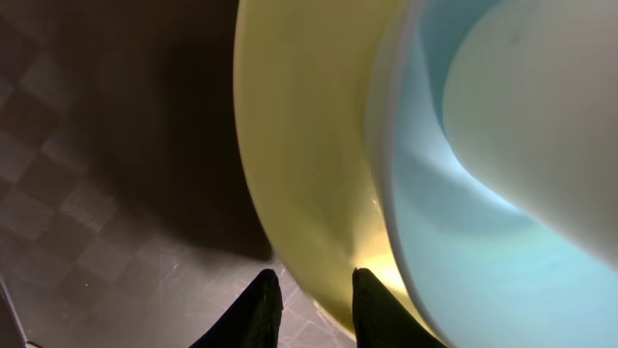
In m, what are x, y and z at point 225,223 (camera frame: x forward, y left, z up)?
(0.098, 0.027, -0.015)

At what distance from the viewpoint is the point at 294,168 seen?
96 mm

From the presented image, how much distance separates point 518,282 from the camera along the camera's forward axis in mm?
107

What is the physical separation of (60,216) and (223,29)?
71 mm

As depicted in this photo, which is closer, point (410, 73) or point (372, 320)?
point (372, 320)

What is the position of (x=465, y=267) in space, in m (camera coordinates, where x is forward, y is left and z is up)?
(0.106, -0.053, -0.031)

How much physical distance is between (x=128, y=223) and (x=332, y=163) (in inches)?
2.52

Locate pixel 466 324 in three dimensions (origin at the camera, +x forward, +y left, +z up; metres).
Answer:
(0.101, -0.050, -0.048)

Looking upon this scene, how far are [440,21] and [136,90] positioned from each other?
87 mm

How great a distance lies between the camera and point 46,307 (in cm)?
9.6

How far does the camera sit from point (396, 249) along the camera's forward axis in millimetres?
103

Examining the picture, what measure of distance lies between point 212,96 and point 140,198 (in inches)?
1.46

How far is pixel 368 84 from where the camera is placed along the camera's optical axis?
0.094 m

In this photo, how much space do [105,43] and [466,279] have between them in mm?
129

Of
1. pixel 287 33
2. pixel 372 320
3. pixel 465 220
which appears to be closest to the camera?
pixel 372 320

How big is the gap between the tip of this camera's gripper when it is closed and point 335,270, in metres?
0.014

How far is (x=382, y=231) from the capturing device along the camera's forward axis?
0.338 ft

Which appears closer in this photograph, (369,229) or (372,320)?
(372,320)

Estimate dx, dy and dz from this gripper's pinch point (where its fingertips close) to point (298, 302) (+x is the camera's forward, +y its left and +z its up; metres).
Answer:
(0.015, 0.004, -0.011)

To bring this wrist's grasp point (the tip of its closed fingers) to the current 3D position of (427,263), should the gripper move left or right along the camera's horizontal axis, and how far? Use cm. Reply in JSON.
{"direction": "right", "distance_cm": 3.9}

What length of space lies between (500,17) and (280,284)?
0.106m

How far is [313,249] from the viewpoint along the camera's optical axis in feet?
0.339

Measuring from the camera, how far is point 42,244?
0.091 meters

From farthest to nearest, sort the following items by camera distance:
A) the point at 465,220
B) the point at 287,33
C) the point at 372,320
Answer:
the point at 465,220, the point at 287,33, the point at 372,320

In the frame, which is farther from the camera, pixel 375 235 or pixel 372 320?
pixel 375 235

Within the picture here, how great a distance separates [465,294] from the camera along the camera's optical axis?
103 mm
